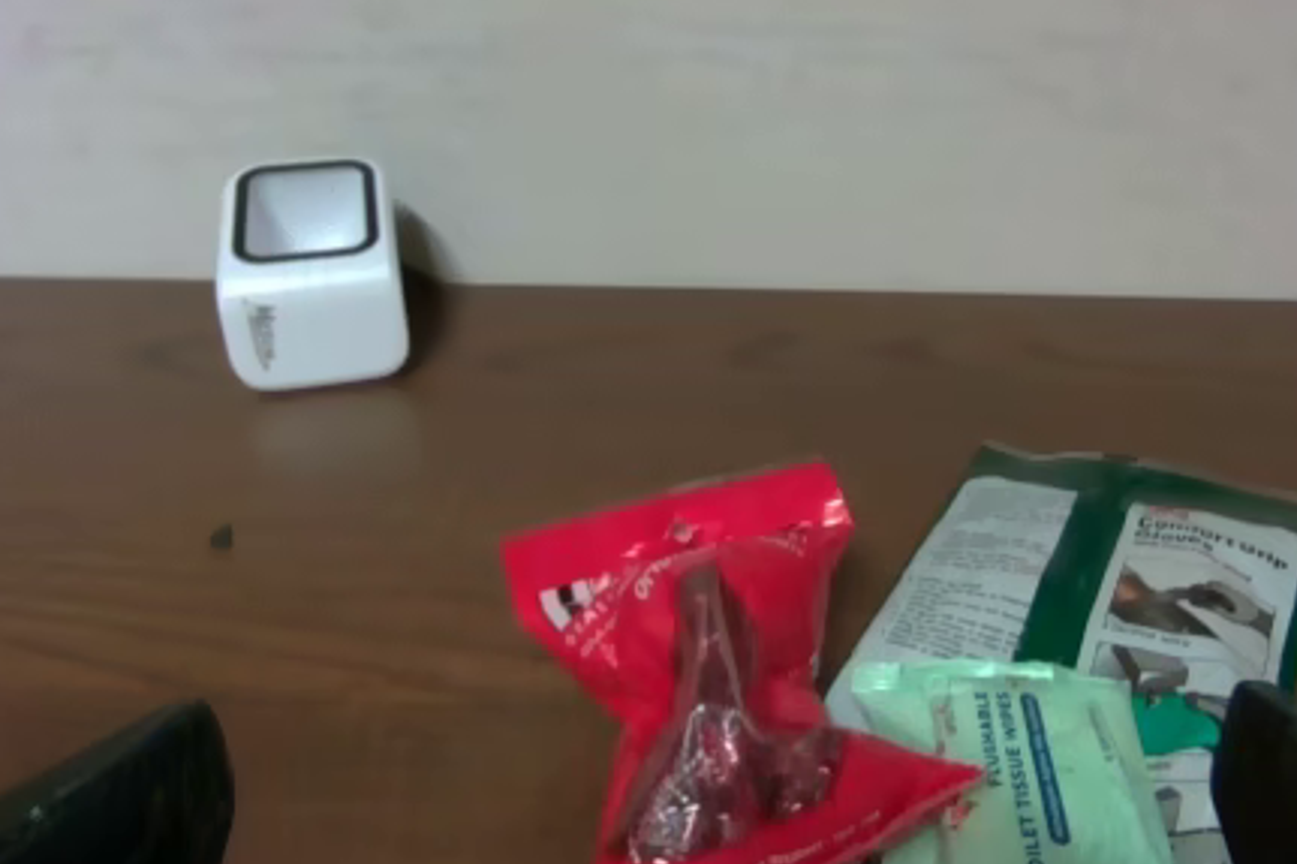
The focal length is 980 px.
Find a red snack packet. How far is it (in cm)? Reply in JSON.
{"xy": [714, 684], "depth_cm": 24.9}
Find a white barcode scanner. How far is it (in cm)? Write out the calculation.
Pixel: (311, 269)
Endpoints: (213, 284), (402, 265)
Span in pixels = √((402 − 213)² + (284 − 265)²) = 190 px
Actual span ≈ 8.8 cm
Depth = focal length × actual span / span in pixels = 980 × 8.8 / 190 = 45.4 cm
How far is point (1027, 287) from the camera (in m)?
0.603
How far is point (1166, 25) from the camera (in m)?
0.520
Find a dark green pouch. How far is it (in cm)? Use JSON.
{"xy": [1123, 579], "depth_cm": 33.4}
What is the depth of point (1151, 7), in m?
0.516
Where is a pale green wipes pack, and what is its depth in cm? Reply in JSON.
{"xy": [1033, 808], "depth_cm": 23.8}
